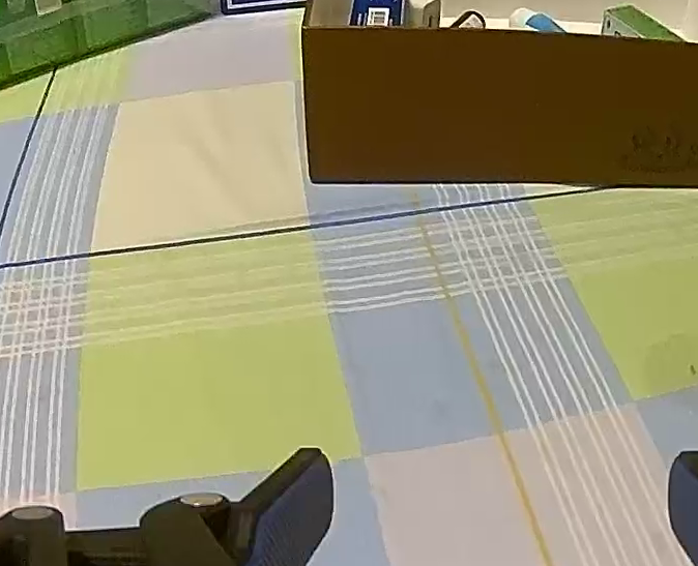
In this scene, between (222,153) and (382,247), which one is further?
(222,153)

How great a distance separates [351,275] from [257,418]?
0.115 meters

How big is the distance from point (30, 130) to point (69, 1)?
12.1 centimetres

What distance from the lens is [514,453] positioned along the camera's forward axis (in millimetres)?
377

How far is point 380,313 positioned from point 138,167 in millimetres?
227

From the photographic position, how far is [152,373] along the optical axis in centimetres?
42.4

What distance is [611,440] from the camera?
1.241 ft

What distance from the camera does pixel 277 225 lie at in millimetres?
505

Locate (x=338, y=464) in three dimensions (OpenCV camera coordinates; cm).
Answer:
(-0.7, 8.9, 37.7)

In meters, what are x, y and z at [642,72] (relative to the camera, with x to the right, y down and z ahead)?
(0.182, -0.134, 0.450)

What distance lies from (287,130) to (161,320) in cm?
19.6

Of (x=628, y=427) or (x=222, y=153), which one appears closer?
(x=628, y=427)

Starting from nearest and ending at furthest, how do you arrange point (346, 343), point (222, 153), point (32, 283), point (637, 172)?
point (346, 343)
point (32, 283)
point (637, 172)
point (222, 153)

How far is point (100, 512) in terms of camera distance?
1.187 feet

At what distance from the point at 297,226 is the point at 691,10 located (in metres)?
0.442

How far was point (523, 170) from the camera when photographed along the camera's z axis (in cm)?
51.6

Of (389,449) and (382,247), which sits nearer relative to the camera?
(389,449)

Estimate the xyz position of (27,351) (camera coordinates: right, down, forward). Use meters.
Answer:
(-0.195, 0.040, 0.436)

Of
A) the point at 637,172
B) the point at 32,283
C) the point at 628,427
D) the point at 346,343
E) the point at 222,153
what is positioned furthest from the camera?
the point at 222,153

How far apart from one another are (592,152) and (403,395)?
22.2 centimetres

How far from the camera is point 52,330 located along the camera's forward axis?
0.447 meters

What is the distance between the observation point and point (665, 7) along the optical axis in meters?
0.663

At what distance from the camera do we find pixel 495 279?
0.463 metres
